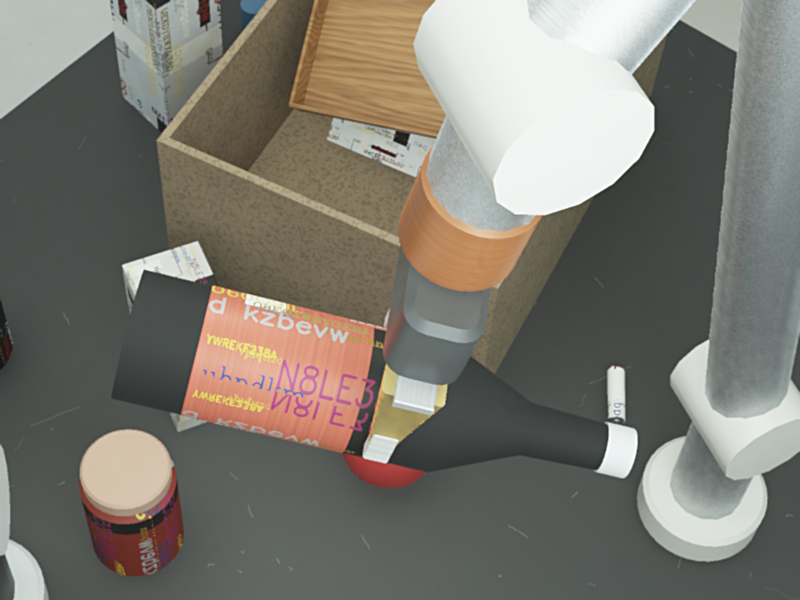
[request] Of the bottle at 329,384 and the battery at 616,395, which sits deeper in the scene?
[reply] battery
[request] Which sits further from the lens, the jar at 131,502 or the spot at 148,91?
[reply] spot at 148,91
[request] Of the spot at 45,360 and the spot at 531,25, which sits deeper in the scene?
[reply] spot at 45,360
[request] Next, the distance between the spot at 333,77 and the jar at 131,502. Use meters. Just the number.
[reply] 0.44
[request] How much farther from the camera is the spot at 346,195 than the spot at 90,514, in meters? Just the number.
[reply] 0.29
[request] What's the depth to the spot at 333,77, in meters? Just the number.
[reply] 1.38
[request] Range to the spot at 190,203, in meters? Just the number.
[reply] 1.31
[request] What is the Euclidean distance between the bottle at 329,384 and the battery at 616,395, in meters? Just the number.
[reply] 0.50
